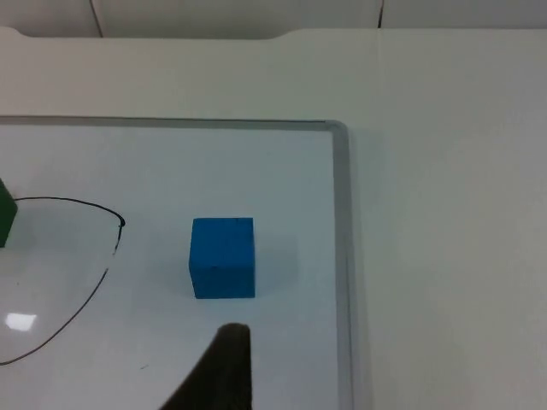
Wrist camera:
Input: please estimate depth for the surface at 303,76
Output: 61.8 centimetres
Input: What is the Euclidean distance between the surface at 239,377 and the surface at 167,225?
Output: 40.2 centimetres
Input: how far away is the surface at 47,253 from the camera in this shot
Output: 47.3 centimetres
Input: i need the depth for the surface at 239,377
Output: 9.4 centimetres
